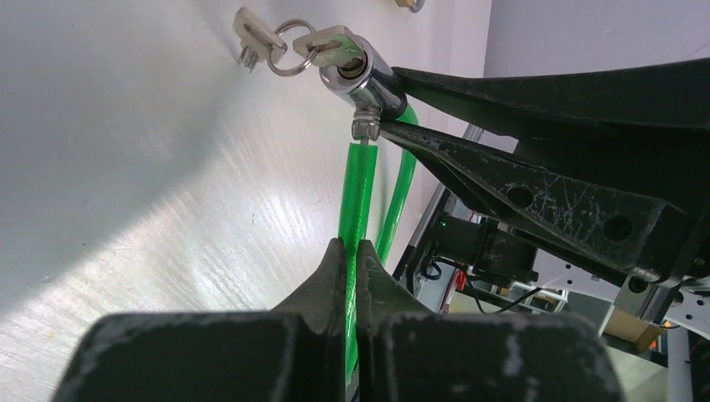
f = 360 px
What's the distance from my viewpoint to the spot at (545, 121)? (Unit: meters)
around 0.133 m
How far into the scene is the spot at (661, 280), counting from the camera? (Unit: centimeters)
around 10.0 cm
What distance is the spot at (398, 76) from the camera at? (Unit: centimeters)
around 15.3 cm
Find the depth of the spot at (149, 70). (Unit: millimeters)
around 112 mm
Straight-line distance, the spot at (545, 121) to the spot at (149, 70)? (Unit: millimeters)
around 137 mm
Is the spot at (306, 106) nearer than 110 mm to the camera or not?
nope
